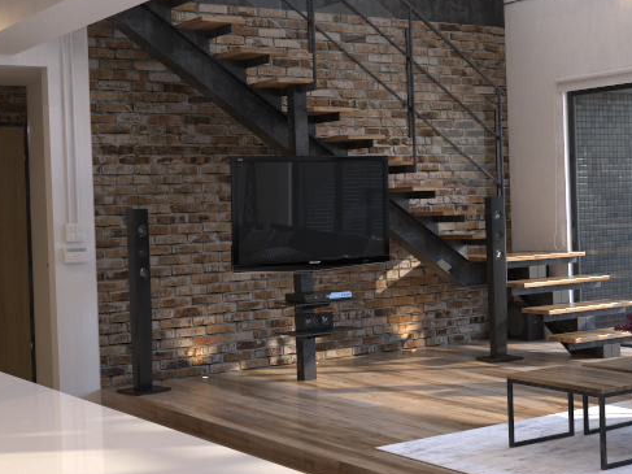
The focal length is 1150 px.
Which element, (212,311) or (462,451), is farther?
(212,311)

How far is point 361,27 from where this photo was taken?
7.89 m

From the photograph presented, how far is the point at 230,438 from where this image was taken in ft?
20.8

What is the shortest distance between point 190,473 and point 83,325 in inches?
234

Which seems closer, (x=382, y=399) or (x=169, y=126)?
(x=382, y=399)

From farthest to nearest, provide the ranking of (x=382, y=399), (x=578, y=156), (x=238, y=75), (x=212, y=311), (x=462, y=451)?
(x=578, y=156), (x=212, y=311), (x=238, y=75), (x=382, y=399), (x=462, y=451)

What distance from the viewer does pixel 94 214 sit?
796cm

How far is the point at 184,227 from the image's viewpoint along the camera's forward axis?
8.29 metres

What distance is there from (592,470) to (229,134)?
14.4ft

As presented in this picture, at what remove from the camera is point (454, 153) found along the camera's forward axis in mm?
8300

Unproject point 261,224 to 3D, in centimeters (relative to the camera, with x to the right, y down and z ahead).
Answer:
(-35, -8, 753)

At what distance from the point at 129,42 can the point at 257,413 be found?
2.88 metres

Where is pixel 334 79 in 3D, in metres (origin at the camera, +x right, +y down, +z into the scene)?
(0.14, -1.21, 8.91)

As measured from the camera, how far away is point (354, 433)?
599 centimetres

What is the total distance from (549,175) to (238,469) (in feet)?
24.9

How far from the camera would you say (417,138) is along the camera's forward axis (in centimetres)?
813

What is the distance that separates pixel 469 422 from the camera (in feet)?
20.0

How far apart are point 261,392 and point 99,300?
1.35 metres

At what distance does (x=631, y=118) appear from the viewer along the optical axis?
28.3 ft

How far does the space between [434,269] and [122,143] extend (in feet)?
8.34

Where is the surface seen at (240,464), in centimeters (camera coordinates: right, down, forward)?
(-14, 42, 218)

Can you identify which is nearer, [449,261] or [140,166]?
[140,166]

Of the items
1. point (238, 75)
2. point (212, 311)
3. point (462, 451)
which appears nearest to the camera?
point (462, 451)
